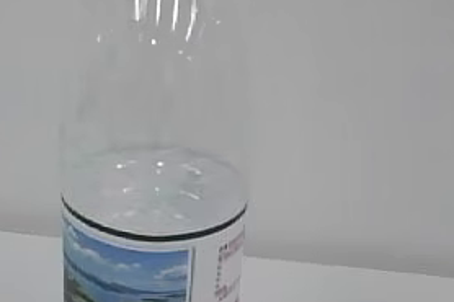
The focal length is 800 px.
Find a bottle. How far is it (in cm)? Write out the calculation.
Pixel: (152, 183)
Opposite edges: (63, 197), (246, 195)
Apparent size = √((246 - 63)² + (197 - 195)²) = 183 px
True size ≈ 5.8 cm
Distance from the camera = focal length × true size / apparent size = 800 × 5.8 / 183 = 25.4 cm
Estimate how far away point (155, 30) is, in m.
0.23
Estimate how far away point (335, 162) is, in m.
0.46
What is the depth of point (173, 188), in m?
0.24
